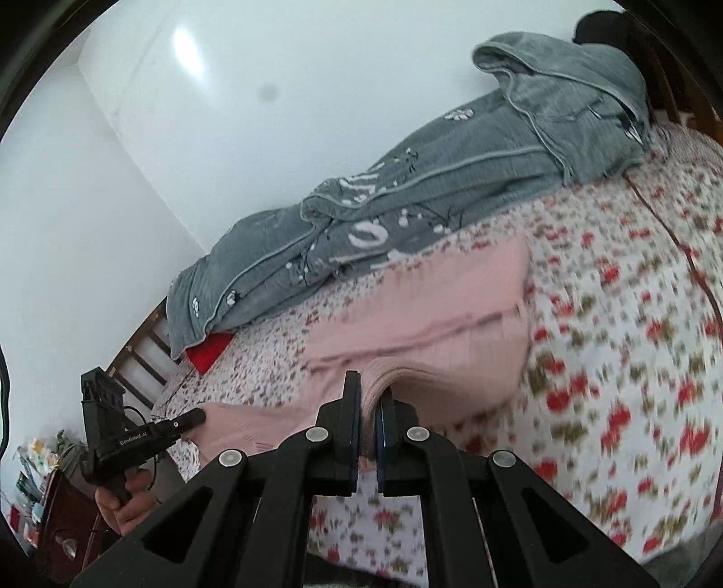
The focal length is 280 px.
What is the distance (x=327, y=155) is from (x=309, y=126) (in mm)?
129

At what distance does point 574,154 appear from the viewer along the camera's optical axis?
0.356 metres

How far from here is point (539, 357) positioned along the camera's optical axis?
0.227 meters

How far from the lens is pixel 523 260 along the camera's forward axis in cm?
32.3

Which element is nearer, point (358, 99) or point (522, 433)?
point (522, 433)

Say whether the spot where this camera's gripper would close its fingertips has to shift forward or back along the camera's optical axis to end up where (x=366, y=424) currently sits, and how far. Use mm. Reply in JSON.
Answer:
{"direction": "back", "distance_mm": 35}

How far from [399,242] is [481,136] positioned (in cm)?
31.0

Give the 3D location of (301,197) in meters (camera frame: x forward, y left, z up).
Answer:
(1.000, 0.254, 0.430)

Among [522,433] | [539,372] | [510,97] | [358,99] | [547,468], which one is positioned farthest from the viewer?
[358,99]

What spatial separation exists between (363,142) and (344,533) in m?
0.994

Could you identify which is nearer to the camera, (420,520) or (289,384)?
(420,520)

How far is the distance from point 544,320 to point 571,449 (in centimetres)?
13.9

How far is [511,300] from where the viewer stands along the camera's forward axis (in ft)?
0.967

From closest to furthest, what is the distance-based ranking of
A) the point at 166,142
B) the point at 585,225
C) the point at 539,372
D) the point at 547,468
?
the point at 547,468
the point at 539,372
the point at 585,225
the point at 166,142

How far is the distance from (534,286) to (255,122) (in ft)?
3.517

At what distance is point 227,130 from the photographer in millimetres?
871

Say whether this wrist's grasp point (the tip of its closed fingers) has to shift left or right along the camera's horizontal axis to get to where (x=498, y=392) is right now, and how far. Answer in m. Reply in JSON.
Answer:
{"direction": "right", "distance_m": 0.117}

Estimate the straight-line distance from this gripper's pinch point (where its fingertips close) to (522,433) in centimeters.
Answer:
16.5

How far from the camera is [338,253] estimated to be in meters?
0.690

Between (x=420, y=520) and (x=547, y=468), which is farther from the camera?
(x=420, y=520)

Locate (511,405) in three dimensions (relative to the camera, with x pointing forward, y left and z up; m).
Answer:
(0.218, -0.131, -0.088)

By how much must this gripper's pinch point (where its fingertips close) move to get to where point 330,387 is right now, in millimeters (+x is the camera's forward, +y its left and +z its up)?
(281, 57, -83)

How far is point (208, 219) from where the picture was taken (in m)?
1.193

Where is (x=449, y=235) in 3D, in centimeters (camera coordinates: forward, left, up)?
(57.2, -17.9, 15.8)

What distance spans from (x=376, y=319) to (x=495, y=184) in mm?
374

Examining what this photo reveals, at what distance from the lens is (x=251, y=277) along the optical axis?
80.7cm

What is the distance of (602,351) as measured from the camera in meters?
0.184
